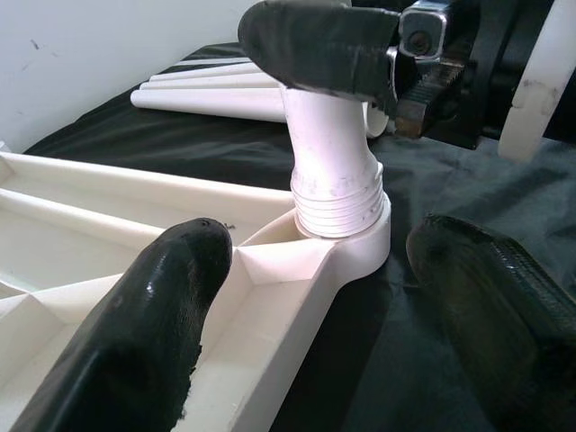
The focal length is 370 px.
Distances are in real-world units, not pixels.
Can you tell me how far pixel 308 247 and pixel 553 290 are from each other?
0.125 m

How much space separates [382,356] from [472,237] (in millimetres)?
112

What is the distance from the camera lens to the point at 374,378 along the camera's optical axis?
0.162 metres

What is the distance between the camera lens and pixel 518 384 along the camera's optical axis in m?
0.062

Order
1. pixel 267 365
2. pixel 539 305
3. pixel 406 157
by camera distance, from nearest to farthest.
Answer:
pixel 539 305, pixel 267 365, pixel 406 157

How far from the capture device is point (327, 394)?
0.524ft

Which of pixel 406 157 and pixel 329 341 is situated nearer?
pixel 329 341

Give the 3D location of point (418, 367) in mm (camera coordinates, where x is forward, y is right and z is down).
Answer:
(162, 58, 70)

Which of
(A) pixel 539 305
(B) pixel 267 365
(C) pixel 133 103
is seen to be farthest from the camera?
(C) pixel 133 103

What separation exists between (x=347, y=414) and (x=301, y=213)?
0.097 metres

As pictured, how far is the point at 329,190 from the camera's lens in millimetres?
177

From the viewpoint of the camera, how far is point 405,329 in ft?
0.580

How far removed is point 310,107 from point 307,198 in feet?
0.173

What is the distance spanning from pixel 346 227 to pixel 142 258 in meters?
0.125

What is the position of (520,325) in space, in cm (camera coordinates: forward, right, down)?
(6.1, 3.9, 1.9)

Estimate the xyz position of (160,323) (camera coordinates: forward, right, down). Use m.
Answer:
(0.061, -0.022, 0.019)

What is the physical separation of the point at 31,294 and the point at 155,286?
19.3cm

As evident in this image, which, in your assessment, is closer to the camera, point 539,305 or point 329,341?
point 539,305

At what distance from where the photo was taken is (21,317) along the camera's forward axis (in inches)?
8.00

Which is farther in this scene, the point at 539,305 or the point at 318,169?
the point at 318,169

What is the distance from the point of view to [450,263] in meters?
0.080

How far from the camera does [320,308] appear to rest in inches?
7.22

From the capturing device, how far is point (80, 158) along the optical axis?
1.436ft
